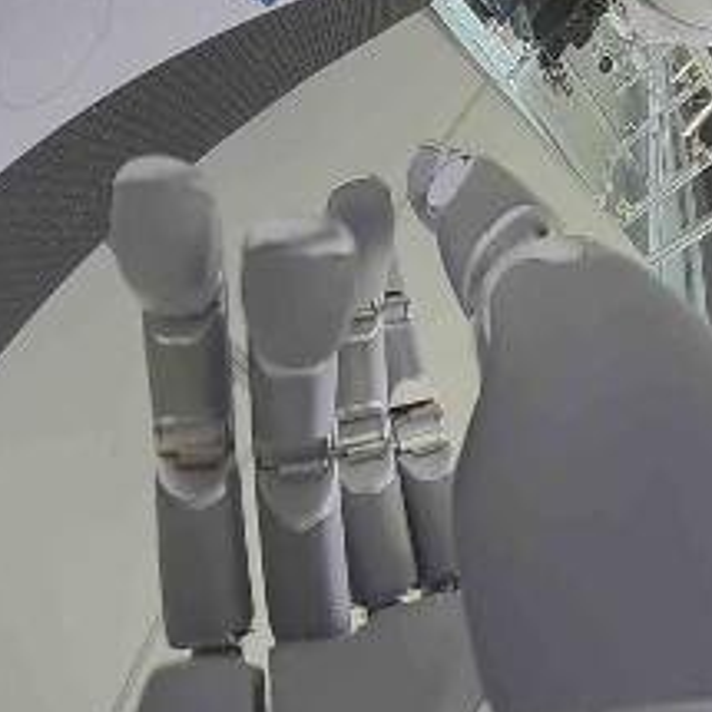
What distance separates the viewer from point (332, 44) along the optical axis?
499 mm

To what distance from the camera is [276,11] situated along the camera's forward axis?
1.081ft

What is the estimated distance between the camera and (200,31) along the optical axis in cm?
25.9

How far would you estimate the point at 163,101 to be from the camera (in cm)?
29.2

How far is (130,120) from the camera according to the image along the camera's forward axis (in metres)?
0.273

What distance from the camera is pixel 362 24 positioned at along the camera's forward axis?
529 millimetres

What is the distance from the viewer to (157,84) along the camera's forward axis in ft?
0.886

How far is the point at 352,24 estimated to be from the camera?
50.0cm
